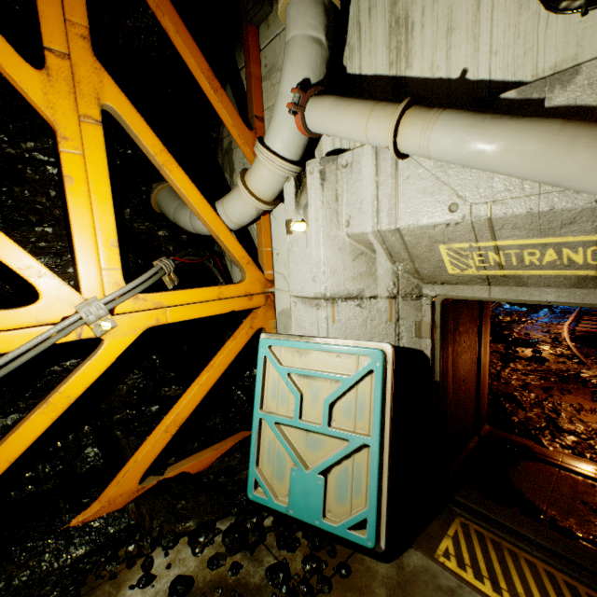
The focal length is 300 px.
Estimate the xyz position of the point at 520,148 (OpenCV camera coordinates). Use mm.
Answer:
(1356, -916, 1827)

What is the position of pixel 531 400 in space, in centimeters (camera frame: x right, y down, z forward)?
(416, 183, 534)

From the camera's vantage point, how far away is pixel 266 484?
11.1 feet

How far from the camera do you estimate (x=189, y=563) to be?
298 centimetres

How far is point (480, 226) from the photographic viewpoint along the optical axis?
2379 millimetres

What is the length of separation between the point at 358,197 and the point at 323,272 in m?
0.90

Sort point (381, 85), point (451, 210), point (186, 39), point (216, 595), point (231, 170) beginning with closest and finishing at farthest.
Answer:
point (451, 210) < point (216, 595) < point (381, 85) < point (186, 39) < point (231, 170)

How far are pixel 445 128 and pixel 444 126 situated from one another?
17 millimetres

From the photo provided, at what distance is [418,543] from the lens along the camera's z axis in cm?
304

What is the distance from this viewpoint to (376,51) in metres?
3.08

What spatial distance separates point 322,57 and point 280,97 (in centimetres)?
55

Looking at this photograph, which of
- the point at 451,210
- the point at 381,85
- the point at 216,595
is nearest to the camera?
the point at 451,210

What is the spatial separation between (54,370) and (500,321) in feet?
42.8

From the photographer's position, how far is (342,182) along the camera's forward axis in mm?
3244

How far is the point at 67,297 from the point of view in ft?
10.1

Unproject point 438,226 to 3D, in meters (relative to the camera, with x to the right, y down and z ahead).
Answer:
(1.22, -0.63, 2.59)

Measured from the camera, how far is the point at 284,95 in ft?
10.4

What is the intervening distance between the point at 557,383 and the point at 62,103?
29.0ft

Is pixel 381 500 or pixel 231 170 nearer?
pixel 381 500

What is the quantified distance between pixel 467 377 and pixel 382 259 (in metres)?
2.29

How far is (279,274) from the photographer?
4742 millimetres

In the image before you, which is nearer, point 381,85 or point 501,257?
point 501,257

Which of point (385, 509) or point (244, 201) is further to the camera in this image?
point (244, 201)
